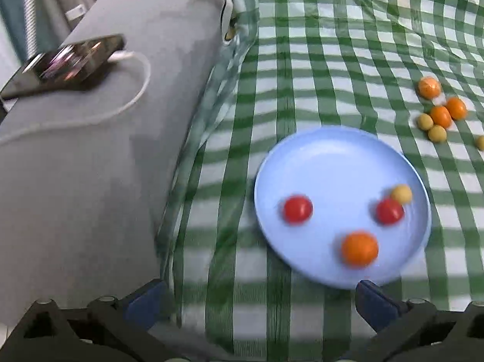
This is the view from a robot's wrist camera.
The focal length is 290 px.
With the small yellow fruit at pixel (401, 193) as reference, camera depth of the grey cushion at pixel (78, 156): closer.
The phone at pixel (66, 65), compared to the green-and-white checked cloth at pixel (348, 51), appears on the left side in the image.
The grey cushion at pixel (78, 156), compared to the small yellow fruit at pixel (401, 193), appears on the left side in the image.
